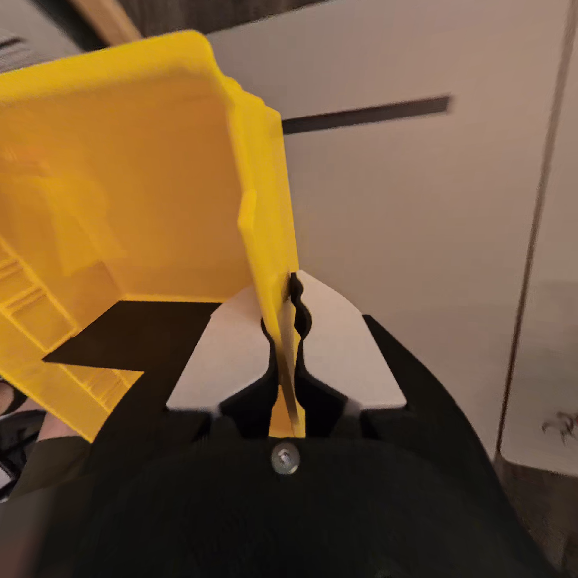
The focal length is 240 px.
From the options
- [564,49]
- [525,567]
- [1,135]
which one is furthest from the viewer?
[564,49]

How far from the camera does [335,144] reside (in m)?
0.404

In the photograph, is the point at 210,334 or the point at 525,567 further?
the point at 210,334

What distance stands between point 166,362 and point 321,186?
410mm

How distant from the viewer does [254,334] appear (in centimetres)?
8.7

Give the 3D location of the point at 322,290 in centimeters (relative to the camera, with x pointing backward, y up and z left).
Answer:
(-11.1, -0.1, -1.5)

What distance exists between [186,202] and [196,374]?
14.2 cm

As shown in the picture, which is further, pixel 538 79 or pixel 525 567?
pixel 538 79

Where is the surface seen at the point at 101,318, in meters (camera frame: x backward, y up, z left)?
(-0.211, -0.025, 0.163)

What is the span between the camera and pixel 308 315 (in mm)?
97

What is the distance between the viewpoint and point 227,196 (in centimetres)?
16.7

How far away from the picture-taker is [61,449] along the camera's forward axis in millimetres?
527

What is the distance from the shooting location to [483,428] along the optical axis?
1.360 ft

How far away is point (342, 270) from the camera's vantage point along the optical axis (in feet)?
1.429

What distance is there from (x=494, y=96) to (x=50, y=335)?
58.1cm

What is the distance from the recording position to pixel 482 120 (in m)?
0.346

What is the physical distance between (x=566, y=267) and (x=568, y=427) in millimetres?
274

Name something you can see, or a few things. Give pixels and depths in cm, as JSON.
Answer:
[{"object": "larger yellow bin", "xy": [125, 194], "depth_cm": 18.0}]
